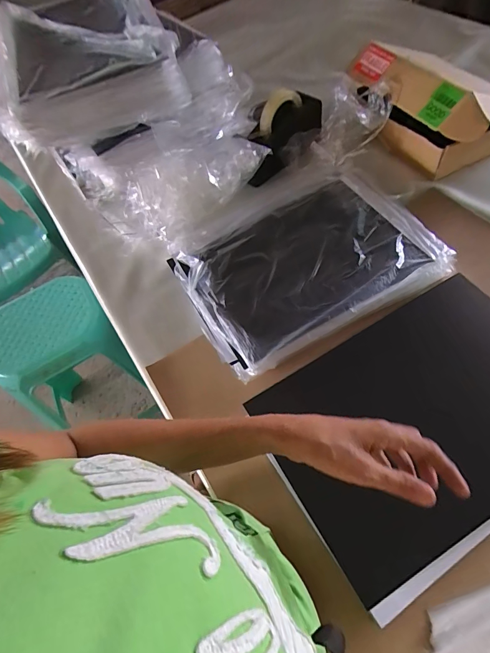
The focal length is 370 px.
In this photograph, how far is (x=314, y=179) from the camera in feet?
2.310

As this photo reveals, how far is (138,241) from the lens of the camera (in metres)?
0.709

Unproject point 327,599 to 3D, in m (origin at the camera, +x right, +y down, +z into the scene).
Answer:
(0.092, 0.305, 0.409)

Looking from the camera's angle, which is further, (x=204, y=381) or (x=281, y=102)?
(x=281, y=102)

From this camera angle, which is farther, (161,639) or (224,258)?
(224,258)

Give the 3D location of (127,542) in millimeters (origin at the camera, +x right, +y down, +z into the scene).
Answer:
(-61, 113, 191)

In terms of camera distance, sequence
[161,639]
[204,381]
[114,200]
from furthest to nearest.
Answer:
[114,200] > [204,381] > [161,639]

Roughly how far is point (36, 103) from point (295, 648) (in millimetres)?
786

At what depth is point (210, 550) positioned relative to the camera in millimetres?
227

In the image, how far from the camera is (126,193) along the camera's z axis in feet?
2.443

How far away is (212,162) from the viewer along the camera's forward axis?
0.671 m

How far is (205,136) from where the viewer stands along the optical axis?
0.739 meters

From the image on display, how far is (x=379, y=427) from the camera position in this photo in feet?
1.023

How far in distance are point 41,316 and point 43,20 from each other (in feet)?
2.299

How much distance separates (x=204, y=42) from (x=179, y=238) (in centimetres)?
41.6

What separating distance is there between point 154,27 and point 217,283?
0.443 metres

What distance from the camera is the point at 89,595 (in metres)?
0.164

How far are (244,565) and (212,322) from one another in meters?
0.367

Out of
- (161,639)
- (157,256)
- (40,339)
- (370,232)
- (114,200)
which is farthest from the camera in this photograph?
(40,339)

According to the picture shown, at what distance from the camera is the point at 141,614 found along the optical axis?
6.82 inches

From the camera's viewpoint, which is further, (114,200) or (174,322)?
(114,200)

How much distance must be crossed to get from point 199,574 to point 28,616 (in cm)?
9.2

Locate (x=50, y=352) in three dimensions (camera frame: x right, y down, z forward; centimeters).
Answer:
(-53.9, 7.3, 101.4)
